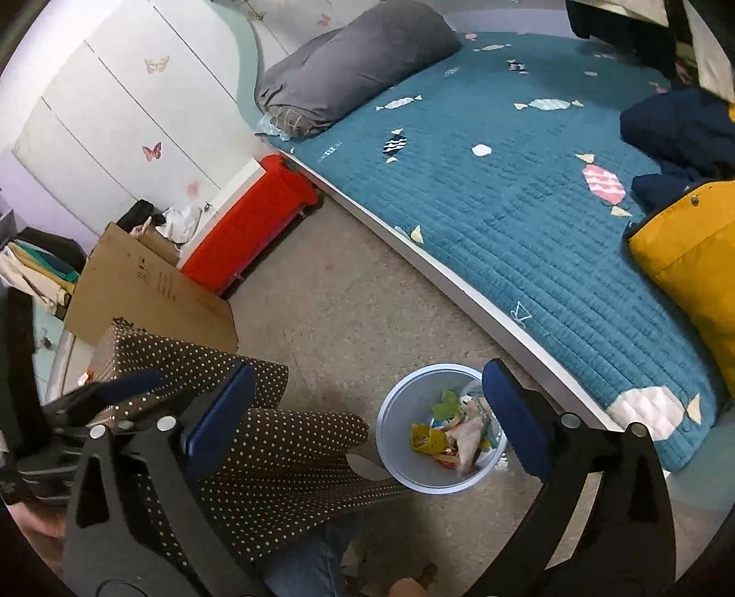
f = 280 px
(1) Less than 60 centimetres from the camera: is that where the point at (253, 346) is?
[1] No
[2] Yes
Solution: 1
(2) which one closer to camera, the point at (154, 230) or the point at (216, 357)?
[1] the point at (154, 230)
[2] the point at (216, 357)
Solution: 2
(3) What is the direct line distance between the point at (553, 341) and the point at (253, 346)?
[1] 119.4 centimetres
[2] 66.9 centimetres
Solution: 1
(4) Range to the point at (553, 341)?
[1] 50.3 centimetres
[2] 15.5 centimetres
[3] 90.5 centimetres
[4] 27.9 centimetres
Solution: 4
(5) Based on this photo, what's the distance between the point at (319, 278) and the point at (333, 202)?
[1] 47.7 centimetres
[2] 76.3 centimetres
Solution: 1
